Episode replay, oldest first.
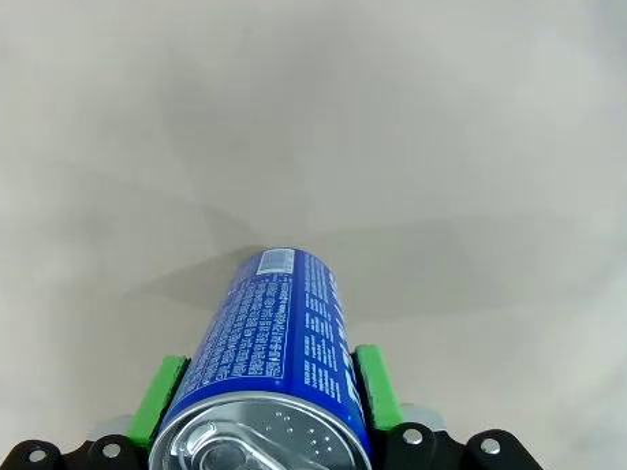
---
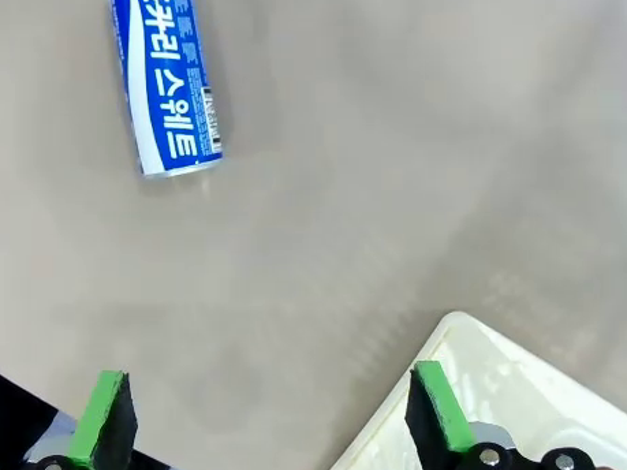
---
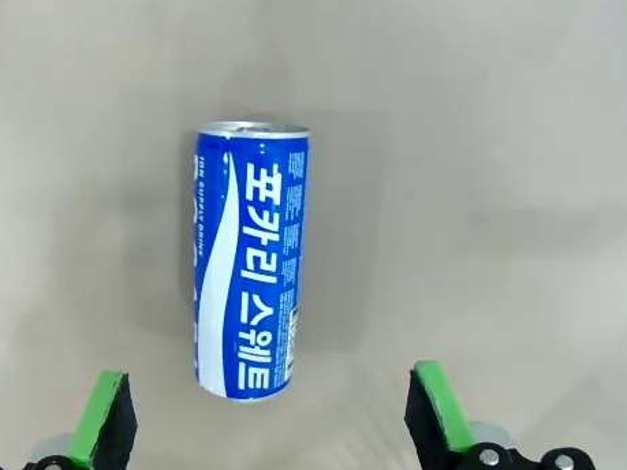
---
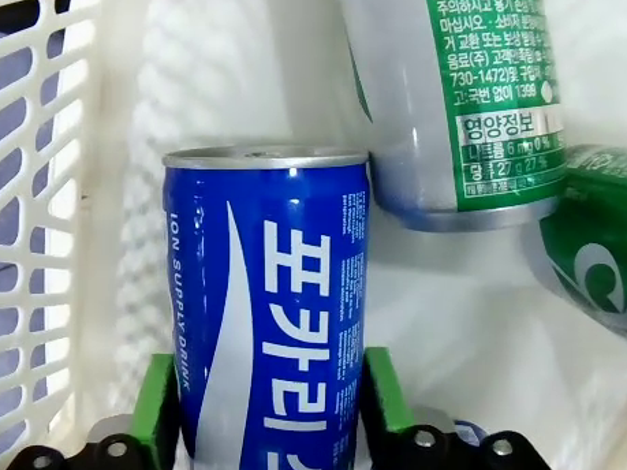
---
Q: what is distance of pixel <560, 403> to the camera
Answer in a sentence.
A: Looking through the camera, pixel <560, 403> is about 17.8 cm away.
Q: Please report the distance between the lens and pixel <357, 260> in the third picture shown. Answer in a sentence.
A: The camera's distance to pixel <357, 260> in the third picture shown comes out to 26.7 cm.
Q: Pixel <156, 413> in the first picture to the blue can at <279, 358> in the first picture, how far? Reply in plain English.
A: Straight-line distance, pixel <156, 413> in the first picture to the blue can at <279, 358> in the first picture: 3.3 cm.
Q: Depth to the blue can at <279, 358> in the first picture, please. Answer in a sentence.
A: The blue can at <279, 358> in the first picture lies at roughly 11.0 cm from the camera.
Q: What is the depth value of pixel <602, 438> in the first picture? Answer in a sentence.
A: Pixel <602, 438> in the first picture is at a depth of 31.5 cm.
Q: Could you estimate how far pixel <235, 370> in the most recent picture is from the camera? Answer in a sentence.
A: Pixel <235, 370> in the most recent picture appears at a camera distance of 10.9 cm.
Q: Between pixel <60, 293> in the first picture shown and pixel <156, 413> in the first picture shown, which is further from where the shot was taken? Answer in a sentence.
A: Between pixel <156, 413> in the first picture shown and pixel <60, 293> in the first picture shown, the greater distance from the camera belongs to pixel <60, 293> in the first picture shown.
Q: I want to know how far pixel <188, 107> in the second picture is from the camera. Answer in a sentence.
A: In camera coordinates, pixel <188, 107> in the second picture has a depth of 27.0 cm.
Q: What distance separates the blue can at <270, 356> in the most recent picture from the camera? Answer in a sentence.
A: Looking through the camera, the blue can at <270, 356> in the most recent picture is about 10.8 cm away.
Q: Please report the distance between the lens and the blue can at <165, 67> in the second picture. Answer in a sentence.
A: The estimated depth of the blue can at <165, 67> in the second picture from the camera is 26.1 cm.
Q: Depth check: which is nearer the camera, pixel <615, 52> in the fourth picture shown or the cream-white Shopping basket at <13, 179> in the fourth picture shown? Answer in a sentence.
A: Measured from the camera, the closer of pixel <615, 52> in the fourth picture shown and the cream-white Shopping basket at <13, 179> in the fourth picture shown is the cream-white Shopping basket at <13, 179> in the fourth picture shown.
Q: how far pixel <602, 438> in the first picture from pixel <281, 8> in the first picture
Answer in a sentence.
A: The distance from pixel <602, 438> in the first picture to pixel <281, 8> in the first picture is 36.7 cm.
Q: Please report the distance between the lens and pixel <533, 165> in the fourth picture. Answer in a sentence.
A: From where the picture was taken, pixel <533, 165> in the fourth picture is about 9.8 cm away.
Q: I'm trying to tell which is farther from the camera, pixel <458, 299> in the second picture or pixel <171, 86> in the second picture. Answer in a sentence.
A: Of pixel <458, 299> in the second picture and pixel <171, 86> in the second picture, the more remote from the camera is pixel <458, 299> in the second picture.
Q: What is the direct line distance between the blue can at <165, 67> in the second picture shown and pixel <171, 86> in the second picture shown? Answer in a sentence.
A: Taking depth into account, the blue can at <165, 67> in the second picture shown and pixel <171, 86> in the second picture shown are 1.2 cm apart.
